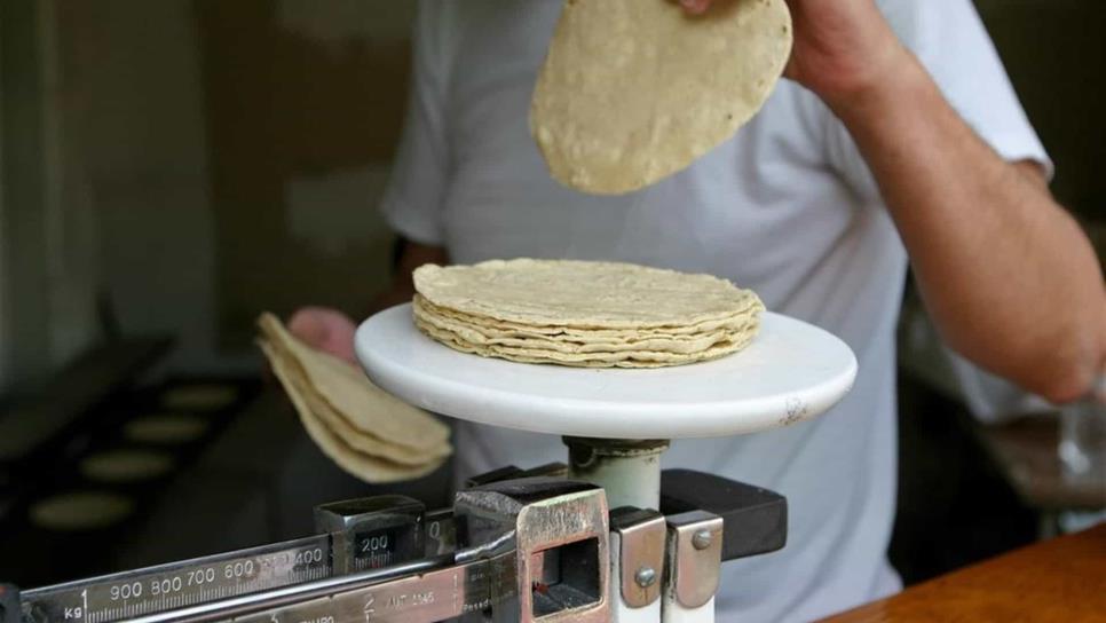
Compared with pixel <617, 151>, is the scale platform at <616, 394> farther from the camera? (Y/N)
N
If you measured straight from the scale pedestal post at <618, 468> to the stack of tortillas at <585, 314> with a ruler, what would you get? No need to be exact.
69 millimetres
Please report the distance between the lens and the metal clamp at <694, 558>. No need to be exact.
792 millimetres
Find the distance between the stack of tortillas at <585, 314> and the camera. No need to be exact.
820 millimetres
